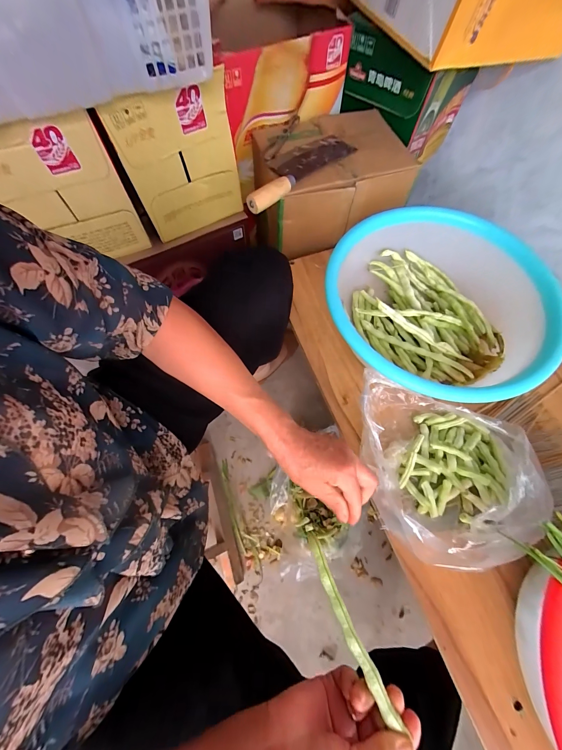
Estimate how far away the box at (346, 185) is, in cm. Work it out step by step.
Endpoints: (254, 169), (419, 169)
Real size ≈ 36.9 cm
Size in pixels = 419 - 254 = 165 px
Focal length ≈ 280 px
Depth = focal length * real size / size in pixels = 280 * 36.9 / 165 = 62.6 cm
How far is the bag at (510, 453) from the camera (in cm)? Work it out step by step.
Endpoints: (366, 369), (524, 555)
Real size ≈ 35.0 cm
Size in pixels = sqrt((524 - 366)^2 + (555 - 369)^2) = 244 px
Depth = focal length * real size / size in pixels = 280 * 35.0 / 244 = 40.2 cm
